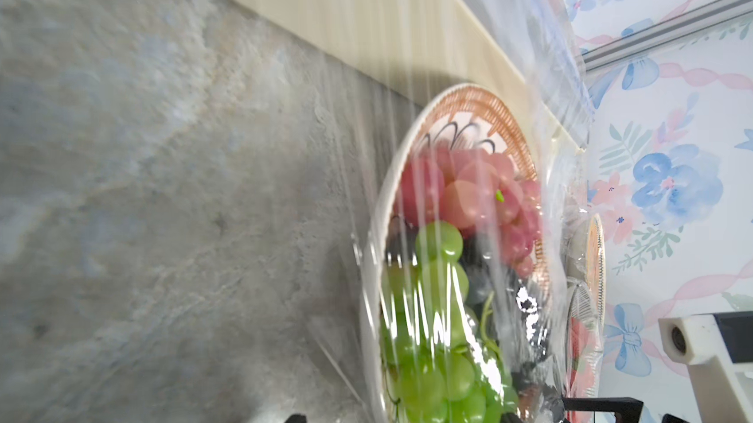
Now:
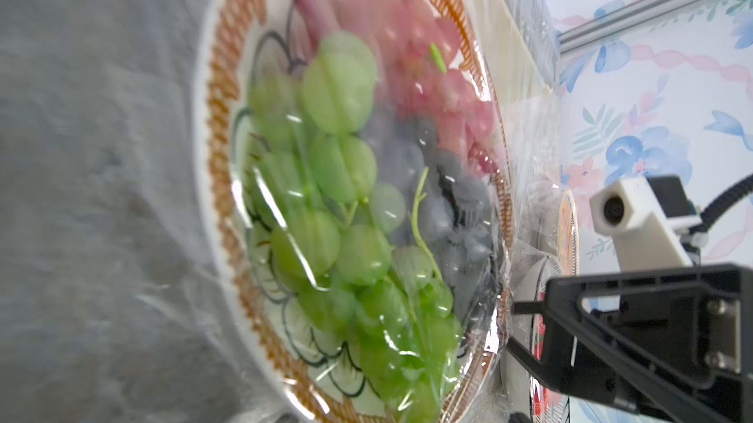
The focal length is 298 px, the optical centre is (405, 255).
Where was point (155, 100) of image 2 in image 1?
[316, 234]
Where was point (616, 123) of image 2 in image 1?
[644, 140]
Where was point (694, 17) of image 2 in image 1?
[726, 35]
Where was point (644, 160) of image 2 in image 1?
[672, 177]
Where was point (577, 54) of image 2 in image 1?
[603, 71]
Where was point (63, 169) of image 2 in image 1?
[274, 298]
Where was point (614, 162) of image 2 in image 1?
[641, 179]
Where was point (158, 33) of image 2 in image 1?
[317, 186]
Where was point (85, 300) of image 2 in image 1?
[284, 383]
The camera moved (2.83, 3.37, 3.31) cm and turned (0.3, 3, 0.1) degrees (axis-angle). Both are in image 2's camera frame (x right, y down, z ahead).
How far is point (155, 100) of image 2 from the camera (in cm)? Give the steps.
Match in image 1: (316, 234)
Lens distortion: small, but non-square pixels can throw off triangulation
Estimated depth ≈ 8.3 cm
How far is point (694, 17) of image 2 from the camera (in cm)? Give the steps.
Match in image 1: (726, 35)
Lens distortion: small, but non-square pixels can throw off triangulation
Estimated depth ≈ 54.9 cm
